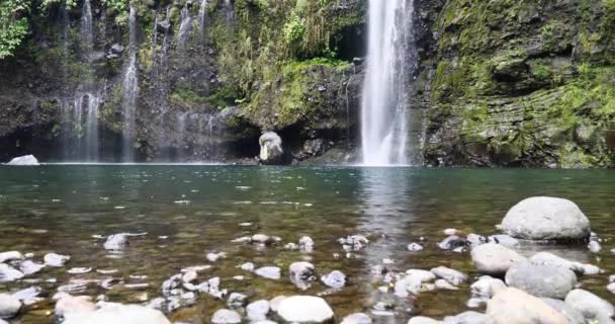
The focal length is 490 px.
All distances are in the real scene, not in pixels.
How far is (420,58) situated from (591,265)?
996 inches

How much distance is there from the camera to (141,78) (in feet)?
110

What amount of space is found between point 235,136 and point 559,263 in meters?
28.8

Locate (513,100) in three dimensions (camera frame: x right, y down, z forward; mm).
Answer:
(9970, -2964, 23625)

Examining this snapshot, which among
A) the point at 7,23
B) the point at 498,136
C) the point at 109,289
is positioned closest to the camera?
the point at 109,289

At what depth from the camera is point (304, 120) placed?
2964 cm

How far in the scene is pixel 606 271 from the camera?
4.38 meters

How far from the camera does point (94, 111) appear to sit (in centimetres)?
3306

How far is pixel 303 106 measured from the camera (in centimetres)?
2944

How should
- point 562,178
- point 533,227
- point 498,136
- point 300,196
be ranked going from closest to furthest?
point 533,227
point 300,196
point 562,178
point 498,136

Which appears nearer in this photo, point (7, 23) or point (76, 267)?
point (76, 267)

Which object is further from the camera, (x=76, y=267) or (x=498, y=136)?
(x=498, y=136)

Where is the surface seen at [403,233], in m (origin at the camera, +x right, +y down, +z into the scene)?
(1.25, 0.93, 6.37)

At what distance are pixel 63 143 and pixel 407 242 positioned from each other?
3301 cm

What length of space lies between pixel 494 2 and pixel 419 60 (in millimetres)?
5118

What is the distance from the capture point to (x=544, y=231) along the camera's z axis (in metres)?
5.82

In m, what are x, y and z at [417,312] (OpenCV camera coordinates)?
(0.78, 1.07, 3.48)

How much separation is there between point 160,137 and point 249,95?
669cm

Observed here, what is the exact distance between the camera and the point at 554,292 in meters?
3.66

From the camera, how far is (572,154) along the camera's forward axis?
2128 cm

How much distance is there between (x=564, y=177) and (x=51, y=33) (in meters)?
33.4

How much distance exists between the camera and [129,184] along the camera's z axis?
554 inches
